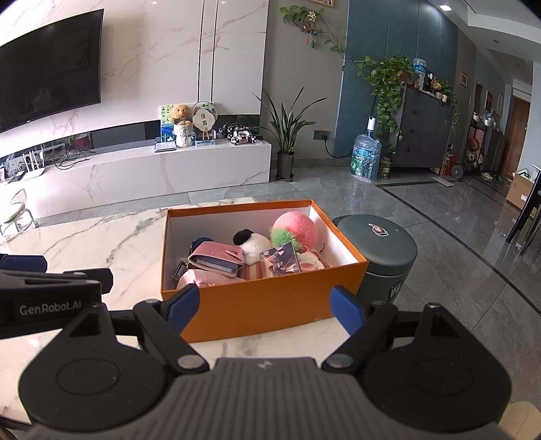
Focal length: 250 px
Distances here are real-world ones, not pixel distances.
pixel (146, 31) to pixel (282, 167) dist:
1.47 m.
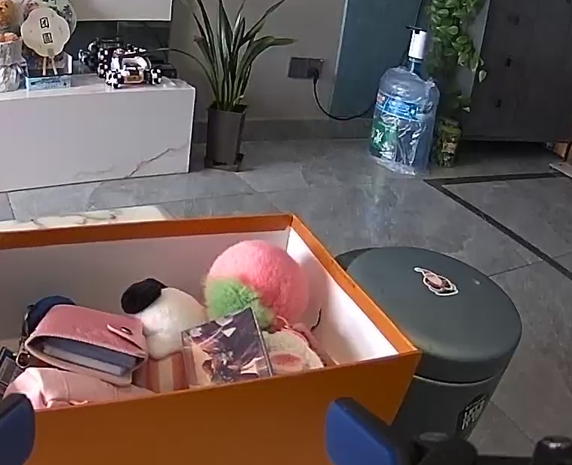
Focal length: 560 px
pixel (222, 94) to pixel (192, 209) dist:
0.48 m.
